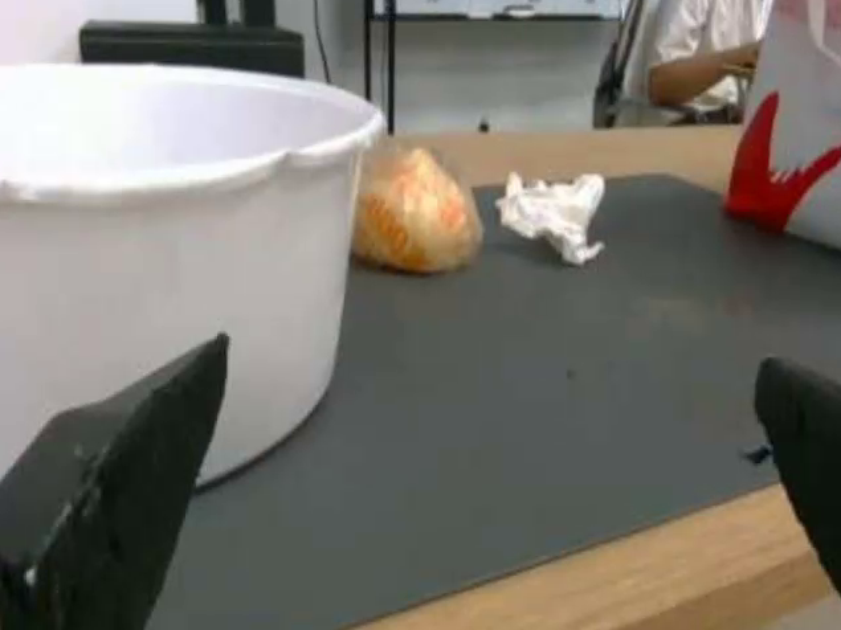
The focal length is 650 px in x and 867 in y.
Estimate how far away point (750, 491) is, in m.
0.253
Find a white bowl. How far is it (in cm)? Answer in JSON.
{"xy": [31, 233], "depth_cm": 16.2}
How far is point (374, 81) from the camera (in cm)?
279.5
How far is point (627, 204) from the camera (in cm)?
58.0
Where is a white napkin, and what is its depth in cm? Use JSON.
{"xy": [539, 211], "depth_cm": 44.1}
